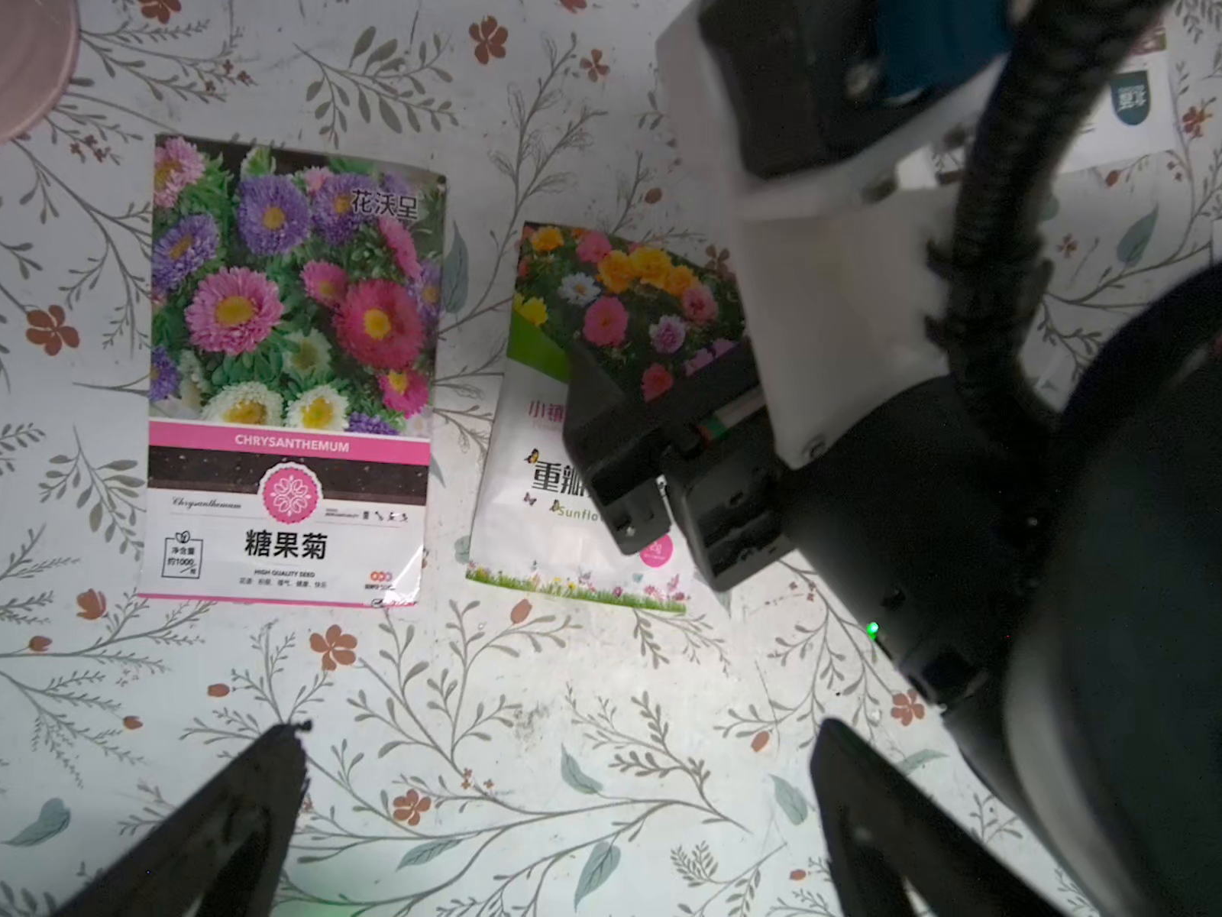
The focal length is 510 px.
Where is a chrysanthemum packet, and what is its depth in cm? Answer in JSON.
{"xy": [296, 243], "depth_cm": 21.2}
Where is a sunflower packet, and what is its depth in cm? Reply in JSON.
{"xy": [606, 294], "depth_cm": 22.1}
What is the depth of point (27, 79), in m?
0.187
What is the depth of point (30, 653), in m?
0.213
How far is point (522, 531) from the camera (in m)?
0.229
